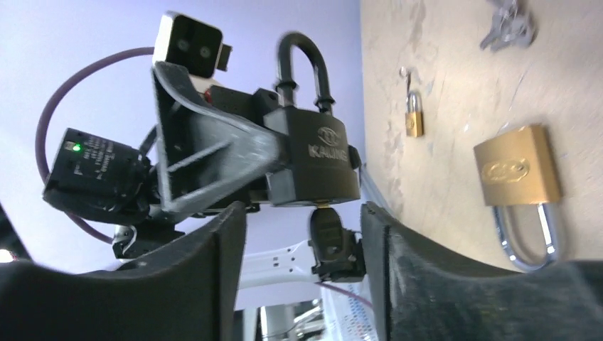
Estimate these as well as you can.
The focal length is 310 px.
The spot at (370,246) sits 4.9 in from the camera.
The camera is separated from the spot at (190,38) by 9.4 in.
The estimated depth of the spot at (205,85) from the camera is 9.7 in.
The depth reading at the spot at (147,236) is 11.7 in.
